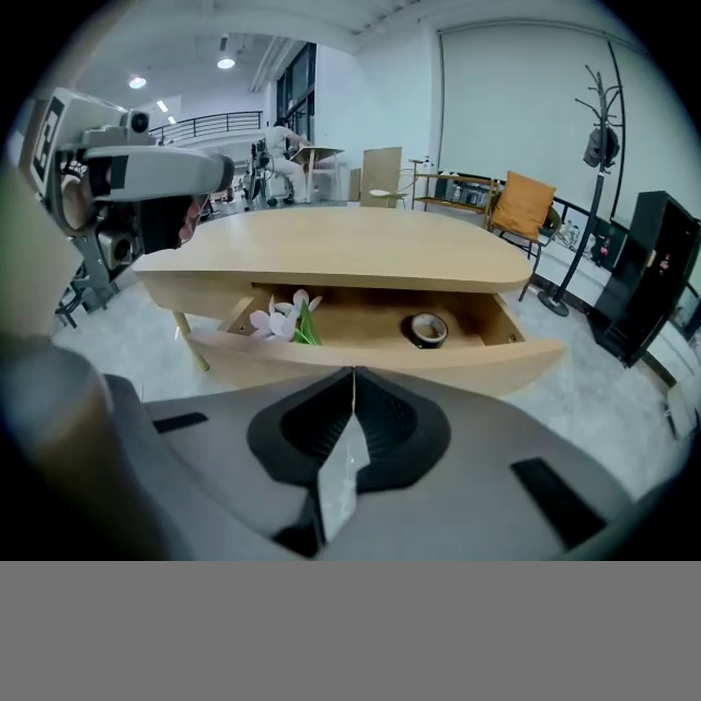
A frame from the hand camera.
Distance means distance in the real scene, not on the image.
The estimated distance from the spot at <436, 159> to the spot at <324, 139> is 2.09 m.
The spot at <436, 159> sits 1.43 m from the camera.
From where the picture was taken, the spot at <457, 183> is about 1.48 m away.
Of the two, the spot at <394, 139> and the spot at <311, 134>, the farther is the spot at <311, 134>.
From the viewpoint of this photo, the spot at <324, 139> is 2.40 m away.
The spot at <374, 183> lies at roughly 1.97 m from the camera.
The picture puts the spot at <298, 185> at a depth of 2.12 m.
